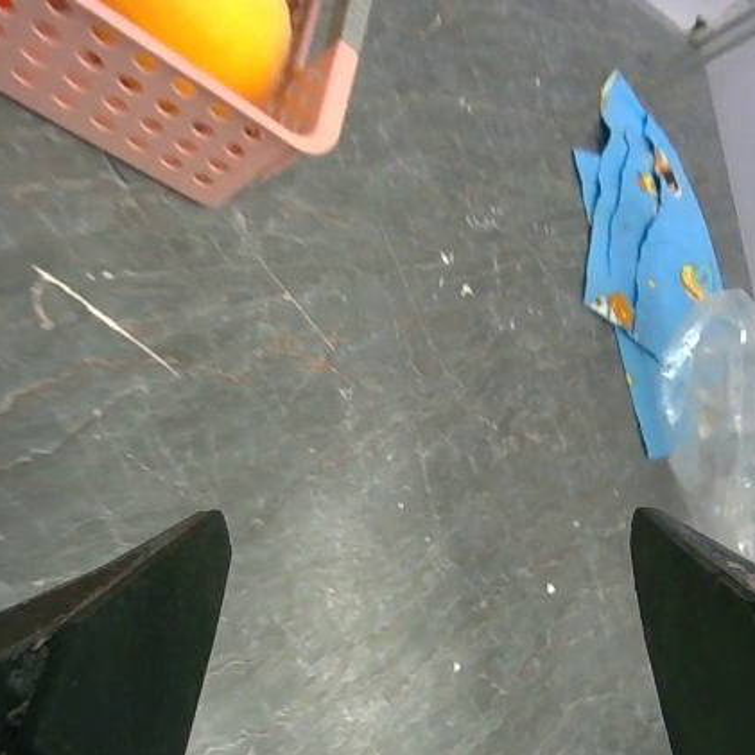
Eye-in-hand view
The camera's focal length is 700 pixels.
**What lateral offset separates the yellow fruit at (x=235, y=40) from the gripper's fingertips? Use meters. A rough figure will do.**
left by 0.08 meters

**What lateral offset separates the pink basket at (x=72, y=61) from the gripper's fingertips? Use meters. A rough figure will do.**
left by 0.13 meters

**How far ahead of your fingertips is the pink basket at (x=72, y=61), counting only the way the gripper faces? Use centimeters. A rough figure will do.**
about 18 centimeters

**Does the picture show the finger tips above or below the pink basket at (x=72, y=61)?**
below

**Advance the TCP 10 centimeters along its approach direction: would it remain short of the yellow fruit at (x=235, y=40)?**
yes

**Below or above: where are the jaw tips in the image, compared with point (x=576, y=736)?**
above

